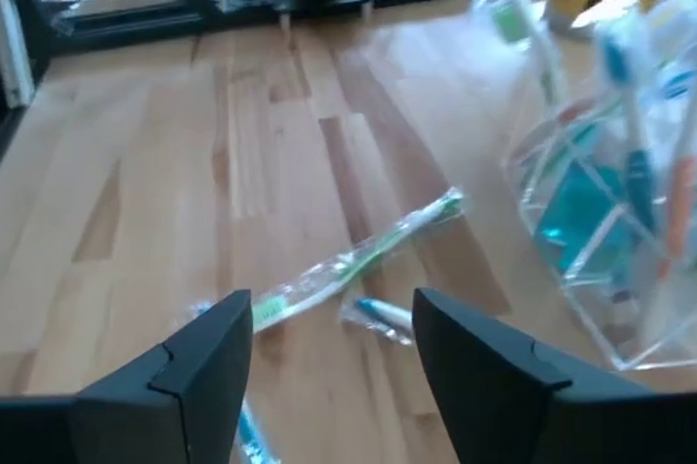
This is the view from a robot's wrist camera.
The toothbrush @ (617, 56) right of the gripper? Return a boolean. true
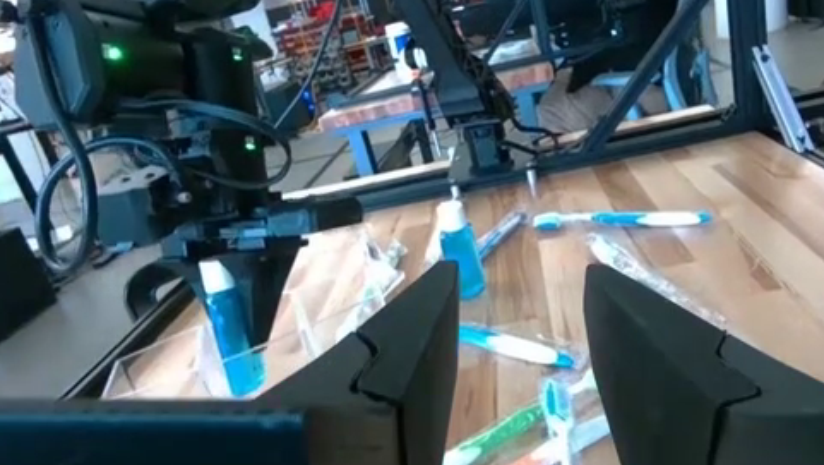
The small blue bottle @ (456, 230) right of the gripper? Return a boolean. false
